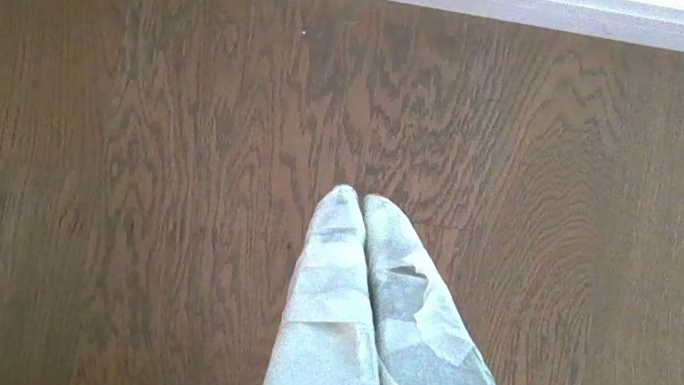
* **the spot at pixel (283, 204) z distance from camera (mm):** 571
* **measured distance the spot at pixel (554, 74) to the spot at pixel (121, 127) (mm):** 442
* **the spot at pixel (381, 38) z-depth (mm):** 591
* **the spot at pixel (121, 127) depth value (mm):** 560
